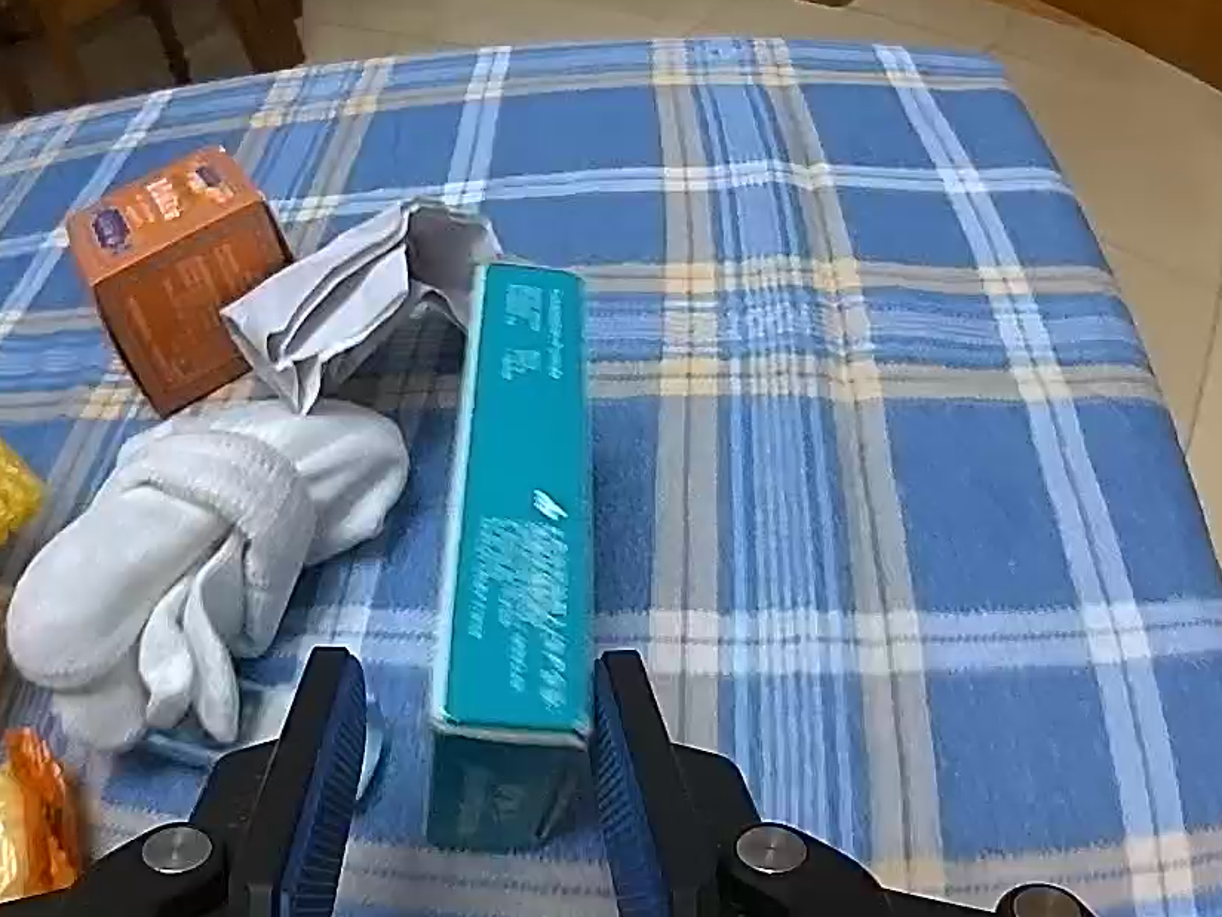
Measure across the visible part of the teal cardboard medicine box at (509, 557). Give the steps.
Actual span ≈ 2.0 cm
Edges: (445, 552), (590, 564)
Span in pixels = √((590 - 445)² + (564 - 552)²) = 145 px
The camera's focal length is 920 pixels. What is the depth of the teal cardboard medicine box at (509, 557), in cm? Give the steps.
Distance = focal length × actual span / span in pixels = 920 × 2.0 / 145 = 12.7 cm
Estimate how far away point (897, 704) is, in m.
0.144
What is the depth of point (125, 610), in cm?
14.5
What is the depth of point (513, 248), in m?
0.250
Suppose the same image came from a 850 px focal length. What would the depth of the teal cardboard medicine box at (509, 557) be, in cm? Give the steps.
Distance = focal length × actual span / span in pixels = 850 × 2.0 / 145 = 11.7 cm
